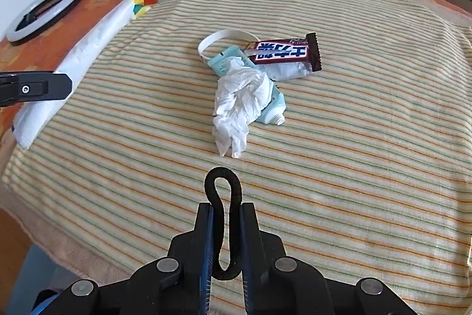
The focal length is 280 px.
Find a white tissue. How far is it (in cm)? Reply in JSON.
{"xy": [243, 95], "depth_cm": 23.0}
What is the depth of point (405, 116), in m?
0.231
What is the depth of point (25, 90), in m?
0.142
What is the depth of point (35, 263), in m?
0.505
